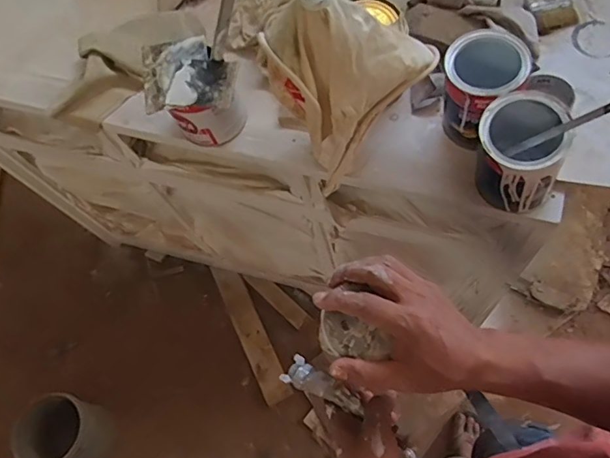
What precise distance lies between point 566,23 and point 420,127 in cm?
30.8

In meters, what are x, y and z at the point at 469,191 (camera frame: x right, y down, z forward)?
(0.240, -0.054, 0.703)

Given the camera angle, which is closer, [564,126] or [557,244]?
[564,126]

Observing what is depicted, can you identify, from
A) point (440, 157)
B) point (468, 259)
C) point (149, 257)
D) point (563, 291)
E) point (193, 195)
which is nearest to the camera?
point (440, 157)

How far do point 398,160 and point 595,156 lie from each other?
0.917 feet

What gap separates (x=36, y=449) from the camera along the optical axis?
1.321 m

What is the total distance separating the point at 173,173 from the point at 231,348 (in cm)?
70.1

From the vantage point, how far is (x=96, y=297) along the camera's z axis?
1.726 metres

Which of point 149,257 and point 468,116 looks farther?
point 149,257

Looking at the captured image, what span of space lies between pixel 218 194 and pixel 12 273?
3.550 ft

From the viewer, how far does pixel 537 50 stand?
0.765 meters

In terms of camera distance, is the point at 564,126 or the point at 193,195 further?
the point at 193,195

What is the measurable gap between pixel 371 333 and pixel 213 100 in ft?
1.409

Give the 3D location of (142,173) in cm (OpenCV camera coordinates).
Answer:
(-32.6, -11.1, 105.9)

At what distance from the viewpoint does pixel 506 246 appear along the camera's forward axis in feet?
2.774

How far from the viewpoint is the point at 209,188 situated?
3.551ft

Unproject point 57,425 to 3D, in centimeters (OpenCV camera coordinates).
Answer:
(-63.1, 50.8, 134.7)

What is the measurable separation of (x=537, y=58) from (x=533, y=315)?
93.2 cm

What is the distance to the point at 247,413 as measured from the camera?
4.874ft

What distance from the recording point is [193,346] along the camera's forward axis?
1.607 m

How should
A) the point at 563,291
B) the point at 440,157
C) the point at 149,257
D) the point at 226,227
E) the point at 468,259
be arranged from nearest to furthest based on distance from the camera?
the point at 440,157, the point at 468,259, the point at 226,227, the point at 563,291, the point at 149,257

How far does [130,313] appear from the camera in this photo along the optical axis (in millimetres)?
1703

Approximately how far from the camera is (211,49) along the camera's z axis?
0.724m
